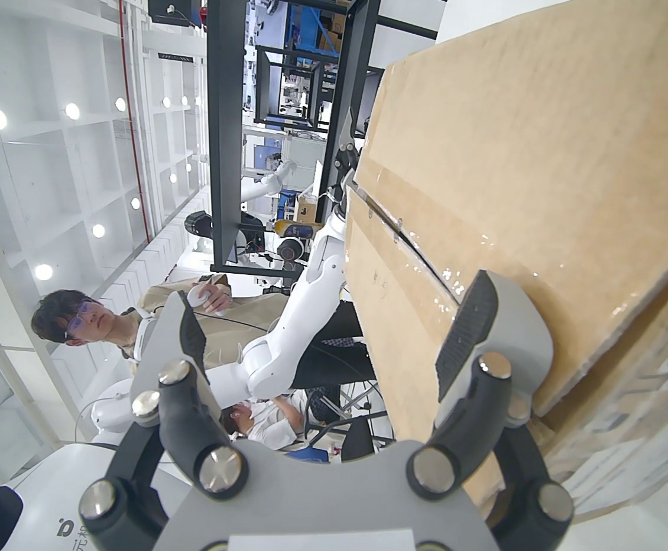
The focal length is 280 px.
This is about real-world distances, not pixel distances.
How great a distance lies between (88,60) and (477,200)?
18.388 feet

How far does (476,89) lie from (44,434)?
556.1 cm

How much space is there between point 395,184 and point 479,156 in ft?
0.315

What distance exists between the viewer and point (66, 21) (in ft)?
9.749

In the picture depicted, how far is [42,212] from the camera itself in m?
3.405

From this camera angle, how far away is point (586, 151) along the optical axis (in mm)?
77

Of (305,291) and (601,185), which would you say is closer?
(601,185)

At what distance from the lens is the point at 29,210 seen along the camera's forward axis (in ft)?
10.573

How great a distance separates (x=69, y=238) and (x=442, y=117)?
525.8 cm

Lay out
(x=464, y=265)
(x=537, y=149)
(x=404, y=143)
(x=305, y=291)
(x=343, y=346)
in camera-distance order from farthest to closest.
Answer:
(x=343, y=346), (x=305, y=291), (x=404, y=143), (x=464, y=265), (x=537, y=149)

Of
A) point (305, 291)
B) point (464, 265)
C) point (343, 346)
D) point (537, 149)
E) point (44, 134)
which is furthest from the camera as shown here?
point (44, 134)

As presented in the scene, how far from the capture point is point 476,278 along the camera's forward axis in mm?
96

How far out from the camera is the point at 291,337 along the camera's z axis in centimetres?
55.4

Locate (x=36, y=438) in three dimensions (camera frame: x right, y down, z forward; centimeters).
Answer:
(-394.9, 216.4, 361.8)

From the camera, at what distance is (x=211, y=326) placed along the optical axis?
97.6 centimetres

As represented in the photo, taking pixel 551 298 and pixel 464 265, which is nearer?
pixel 551 298

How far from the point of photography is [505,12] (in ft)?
1.062

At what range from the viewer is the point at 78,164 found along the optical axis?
373.5 centimetres

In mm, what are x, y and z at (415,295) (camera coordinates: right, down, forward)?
(49, 15, 177)

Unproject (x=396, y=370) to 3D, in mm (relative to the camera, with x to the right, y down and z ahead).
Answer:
(43, 69, 202)

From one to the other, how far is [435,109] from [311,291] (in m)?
0.385

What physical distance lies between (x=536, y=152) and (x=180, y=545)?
14.0cm

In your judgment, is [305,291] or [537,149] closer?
[537,149]
